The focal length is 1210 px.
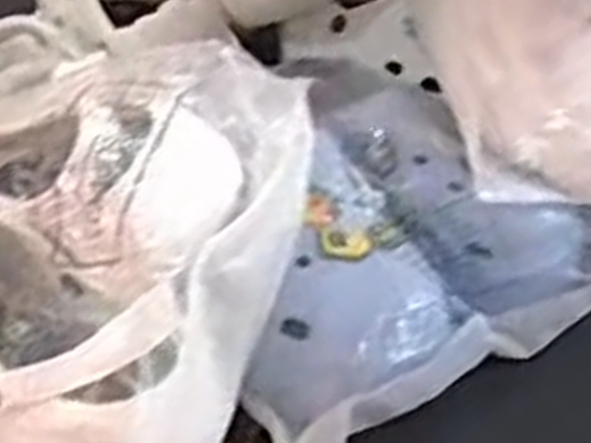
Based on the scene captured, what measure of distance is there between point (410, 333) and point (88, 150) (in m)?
0.180

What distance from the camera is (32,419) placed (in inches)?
22.43

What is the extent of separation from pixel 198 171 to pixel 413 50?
257 millimetres

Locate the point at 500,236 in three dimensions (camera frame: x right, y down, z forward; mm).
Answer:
(109, 8, 646)

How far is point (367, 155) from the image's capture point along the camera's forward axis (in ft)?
2.210

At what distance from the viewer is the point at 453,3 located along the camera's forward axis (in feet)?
2.339

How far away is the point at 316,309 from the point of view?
2.000ft

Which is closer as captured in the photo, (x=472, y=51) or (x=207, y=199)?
(x=207, y=199)

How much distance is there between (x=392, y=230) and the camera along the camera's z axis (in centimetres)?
63.3

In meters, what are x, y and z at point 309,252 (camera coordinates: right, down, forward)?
(0.007, 0.016, 0.624)

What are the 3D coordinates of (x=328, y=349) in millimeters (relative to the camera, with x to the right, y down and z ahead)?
(17, 63, 598)

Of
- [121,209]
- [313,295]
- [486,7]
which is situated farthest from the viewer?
[486,7]

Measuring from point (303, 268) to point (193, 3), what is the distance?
0.296 meters

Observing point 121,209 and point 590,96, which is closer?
point 121,209

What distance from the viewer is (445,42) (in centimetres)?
71.4

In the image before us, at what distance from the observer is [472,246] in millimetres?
650

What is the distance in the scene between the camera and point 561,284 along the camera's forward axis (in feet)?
2.136

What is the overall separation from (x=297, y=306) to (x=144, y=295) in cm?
10.3

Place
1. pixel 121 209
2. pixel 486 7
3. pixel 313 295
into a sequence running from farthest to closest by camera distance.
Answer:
1. pixel 486 7
2. pixel 313 295
3. pixel 121 209

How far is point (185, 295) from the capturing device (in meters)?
0.558

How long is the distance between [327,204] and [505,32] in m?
0.141

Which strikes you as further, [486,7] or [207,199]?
[486,7]

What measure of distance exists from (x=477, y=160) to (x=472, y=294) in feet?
0.241
